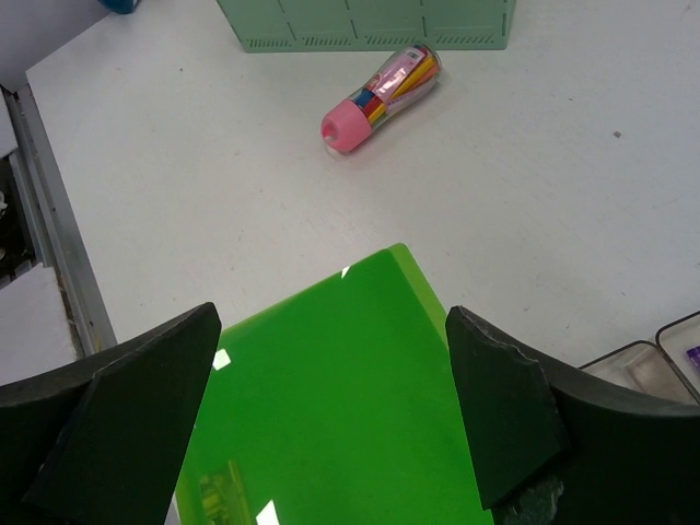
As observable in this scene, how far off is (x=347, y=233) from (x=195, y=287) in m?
0.158

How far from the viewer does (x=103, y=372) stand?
0.085 meters

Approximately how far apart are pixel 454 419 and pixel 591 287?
5.64 inches

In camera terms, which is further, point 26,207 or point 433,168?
point 26,207

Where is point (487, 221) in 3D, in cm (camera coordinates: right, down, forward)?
(11.7, -4.1, 36.6)

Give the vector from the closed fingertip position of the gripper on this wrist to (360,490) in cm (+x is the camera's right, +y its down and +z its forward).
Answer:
(1.3, 14.0, 15.2)

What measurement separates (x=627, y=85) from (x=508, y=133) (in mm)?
114

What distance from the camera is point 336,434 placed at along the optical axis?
32.2cm

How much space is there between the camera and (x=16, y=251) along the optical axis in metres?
0.508

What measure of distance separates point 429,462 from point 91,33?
0.808 metres

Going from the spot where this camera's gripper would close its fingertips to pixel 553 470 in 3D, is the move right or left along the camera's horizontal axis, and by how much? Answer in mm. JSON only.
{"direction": "right", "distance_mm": 43}

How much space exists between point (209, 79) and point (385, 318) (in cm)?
41.2

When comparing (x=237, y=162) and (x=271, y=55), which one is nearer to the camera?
(x=237, y=162)

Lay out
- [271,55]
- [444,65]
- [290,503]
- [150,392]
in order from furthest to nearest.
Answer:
[271,55] > [444,65] > [290,503] > [150,392]

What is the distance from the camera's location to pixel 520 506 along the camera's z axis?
0.296 feet

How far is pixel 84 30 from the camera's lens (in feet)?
2.359

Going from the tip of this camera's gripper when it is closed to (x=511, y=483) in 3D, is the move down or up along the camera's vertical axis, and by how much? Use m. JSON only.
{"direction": "down", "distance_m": 0.031}

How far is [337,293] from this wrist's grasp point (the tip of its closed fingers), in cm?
22.4

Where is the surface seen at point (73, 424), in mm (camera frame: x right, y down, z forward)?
(-47, 27, 72)

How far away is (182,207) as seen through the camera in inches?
18.45

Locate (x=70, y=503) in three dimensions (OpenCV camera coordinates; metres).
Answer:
(-0.049, 0.041, 0.074)

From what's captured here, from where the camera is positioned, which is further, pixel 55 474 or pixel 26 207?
pixel 26 207

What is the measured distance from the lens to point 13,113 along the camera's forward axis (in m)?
0.656

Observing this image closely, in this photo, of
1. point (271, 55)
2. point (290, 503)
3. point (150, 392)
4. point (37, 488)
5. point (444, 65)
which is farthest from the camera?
point (271, 55)

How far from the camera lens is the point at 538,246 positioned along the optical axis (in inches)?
13.56

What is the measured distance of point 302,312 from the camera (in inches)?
14.72

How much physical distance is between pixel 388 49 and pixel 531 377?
48.2 centimetres
